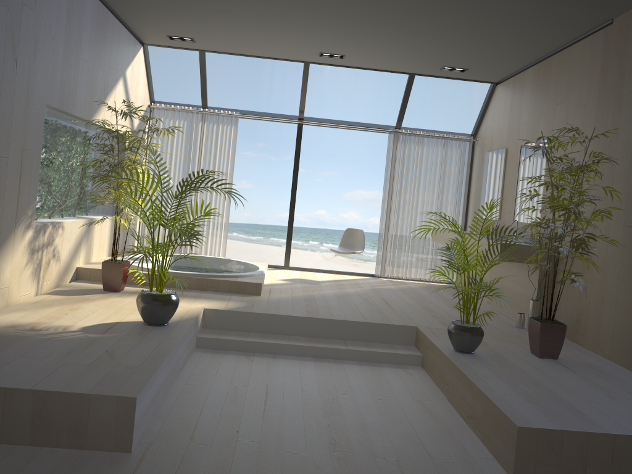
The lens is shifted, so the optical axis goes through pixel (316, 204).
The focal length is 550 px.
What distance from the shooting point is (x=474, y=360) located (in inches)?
149

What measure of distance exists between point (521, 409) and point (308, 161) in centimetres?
1529

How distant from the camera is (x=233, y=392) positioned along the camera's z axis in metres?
3.46

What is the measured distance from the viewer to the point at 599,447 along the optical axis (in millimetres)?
2680

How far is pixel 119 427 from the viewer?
8.39 feet

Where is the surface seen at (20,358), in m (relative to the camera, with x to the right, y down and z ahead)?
(-1.59, 0.83, 2.94)

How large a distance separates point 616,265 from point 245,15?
3.99m

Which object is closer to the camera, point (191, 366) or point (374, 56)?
point (191, 366)

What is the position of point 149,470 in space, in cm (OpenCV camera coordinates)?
(-74, 118, 242)

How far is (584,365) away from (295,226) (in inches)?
560

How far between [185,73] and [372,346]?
14121 millimetres

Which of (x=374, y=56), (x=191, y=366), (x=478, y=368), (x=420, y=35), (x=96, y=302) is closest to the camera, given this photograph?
(x=478, y=368)

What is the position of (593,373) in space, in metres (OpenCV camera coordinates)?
(1.91, 1.16, 3.75)

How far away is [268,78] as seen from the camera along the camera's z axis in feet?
58.2

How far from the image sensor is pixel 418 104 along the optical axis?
58.0 feet

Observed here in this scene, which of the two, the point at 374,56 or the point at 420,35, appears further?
the point at 374,56

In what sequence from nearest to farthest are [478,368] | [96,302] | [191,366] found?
[478,368]
[191,366]
[96,302]

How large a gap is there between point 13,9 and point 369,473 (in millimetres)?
3677

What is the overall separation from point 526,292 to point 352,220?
41.2ft

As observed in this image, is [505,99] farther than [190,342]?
Yes

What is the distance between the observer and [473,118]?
17.3 m

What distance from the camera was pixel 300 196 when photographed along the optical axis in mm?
17929

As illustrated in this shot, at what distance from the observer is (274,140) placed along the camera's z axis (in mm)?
17813
